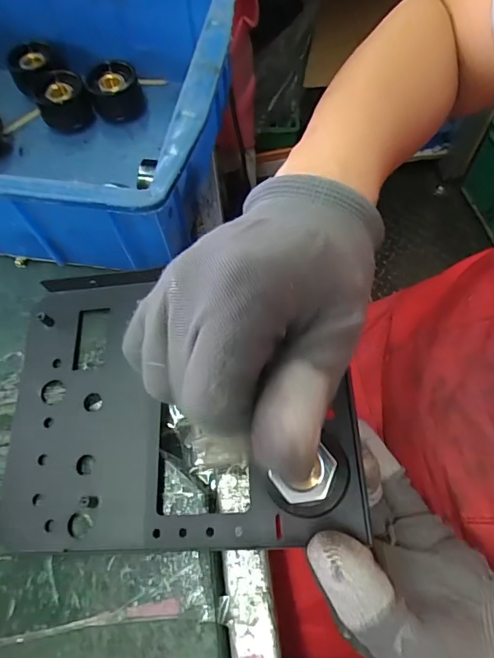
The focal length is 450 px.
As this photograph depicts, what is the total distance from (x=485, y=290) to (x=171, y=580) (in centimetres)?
29.4

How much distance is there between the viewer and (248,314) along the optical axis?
136 mm

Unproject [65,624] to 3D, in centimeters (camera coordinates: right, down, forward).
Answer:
(-8.7, 14.1, 21.3)

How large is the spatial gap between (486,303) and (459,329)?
0.027 meters

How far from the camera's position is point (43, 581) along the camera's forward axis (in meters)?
0.222

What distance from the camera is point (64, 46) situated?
0.357 metres

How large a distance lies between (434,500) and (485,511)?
40 mm

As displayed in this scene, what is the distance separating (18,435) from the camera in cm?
25.2

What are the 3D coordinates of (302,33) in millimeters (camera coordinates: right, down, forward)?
(129, -688, 1041)

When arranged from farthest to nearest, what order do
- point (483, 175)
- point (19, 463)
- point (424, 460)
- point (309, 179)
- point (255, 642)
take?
point (483, 175)
point (424, 460)
point (19, 463)
point (255, 642)
point (309, 179)

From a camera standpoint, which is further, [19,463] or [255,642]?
[19,463]

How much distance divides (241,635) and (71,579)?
0.088 metres

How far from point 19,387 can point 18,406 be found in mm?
11

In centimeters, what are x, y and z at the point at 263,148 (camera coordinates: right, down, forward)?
(4.3, -48.1, 119.3)

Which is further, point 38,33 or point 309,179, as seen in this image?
point 38,33

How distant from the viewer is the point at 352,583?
0.542 feet

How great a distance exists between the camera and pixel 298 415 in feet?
0.441

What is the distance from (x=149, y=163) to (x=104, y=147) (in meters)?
0.078

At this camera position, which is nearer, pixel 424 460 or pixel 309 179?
pixel 309 179

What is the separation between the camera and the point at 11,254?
11.91 inches

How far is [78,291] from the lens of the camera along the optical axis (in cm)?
28.4

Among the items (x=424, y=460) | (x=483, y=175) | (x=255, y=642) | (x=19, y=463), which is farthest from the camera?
(x=483, y=175)

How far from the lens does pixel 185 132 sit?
23.1 centimetres
